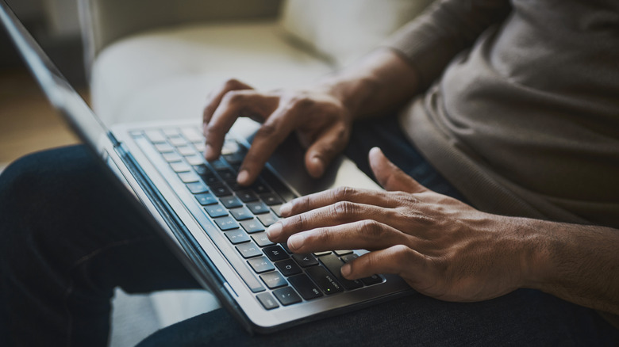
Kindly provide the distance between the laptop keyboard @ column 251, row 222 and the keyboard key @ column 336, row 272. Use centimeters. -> Estimated: 10.2 centimeters.
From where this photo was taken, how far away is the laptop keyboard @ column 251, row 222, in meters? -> 0.684 meters or so.
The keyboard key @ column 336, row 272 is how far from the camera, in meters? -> It's 0.639 meters away.
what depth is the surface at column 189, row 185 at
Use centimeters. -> The depth is 72.2 centimeters.
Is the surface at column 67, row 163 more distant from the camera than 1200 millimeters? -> no
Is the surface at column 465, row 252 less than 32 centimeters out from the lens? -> no
